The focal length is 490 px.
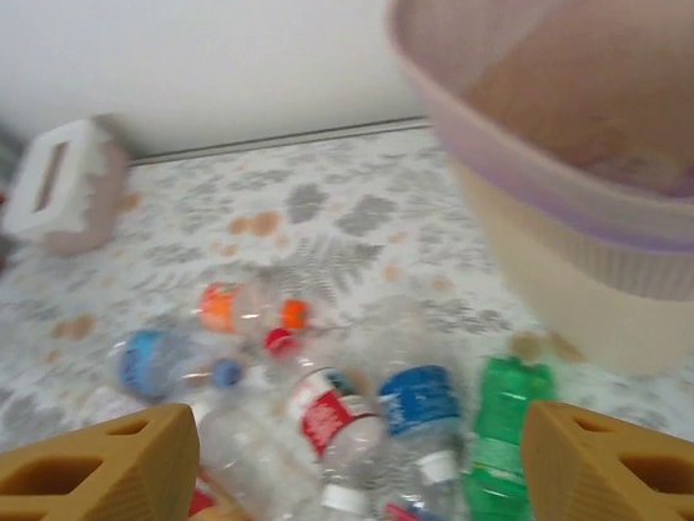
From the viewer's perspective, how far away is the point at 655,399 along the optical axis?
396 mm

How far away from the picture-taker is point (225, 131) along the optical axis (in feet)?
2.53

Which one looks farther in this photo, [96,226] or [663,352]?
[96,226]

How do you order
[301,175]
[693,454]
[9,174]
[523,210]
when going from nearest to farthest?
[693,454], [523,210], [301,175], [9,174]

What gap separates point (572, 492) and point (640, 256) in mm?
166

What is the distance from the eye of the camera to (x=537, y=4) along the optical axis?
34.3 centimetres

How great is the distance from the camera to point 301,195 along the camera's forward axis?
25.21 inches

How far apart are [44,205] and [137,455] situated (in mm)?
769

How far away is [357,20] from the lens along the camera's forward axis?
1.798ft

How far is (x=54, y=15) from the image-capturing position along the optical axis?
0.61m

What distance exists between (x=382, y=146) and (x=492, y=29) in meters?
0.30

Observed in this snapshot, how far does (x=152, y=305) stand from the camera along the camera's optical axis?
0.65 metres

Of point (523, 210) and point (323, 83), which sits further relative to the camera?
point (323, 83)

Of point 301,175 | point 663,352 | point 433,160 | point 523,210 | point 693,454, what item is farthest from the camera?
point 301,175

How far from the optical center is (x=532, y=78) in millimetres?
391

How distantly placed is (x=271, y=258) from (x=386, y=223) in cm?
15.0

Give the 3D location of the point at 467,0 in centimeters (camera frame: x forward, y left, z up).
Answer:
(30.7, -7.7, 16.6)

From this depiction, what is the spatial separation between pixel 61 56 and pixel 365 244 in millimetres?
505

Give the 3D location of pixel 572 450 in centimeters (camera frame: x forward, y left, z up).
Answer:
(7.4, -3.4, -2.9)

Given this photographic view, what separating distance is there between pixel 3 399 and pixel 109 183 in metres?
0.33

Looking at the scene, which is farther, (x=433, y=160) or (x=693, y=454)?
(x=433, y=160)

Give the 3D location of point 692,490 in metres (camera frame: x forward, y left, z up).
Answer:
(0.069, -0.049, -0.032)

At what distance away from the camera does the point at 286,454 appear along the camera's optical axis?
479 mm
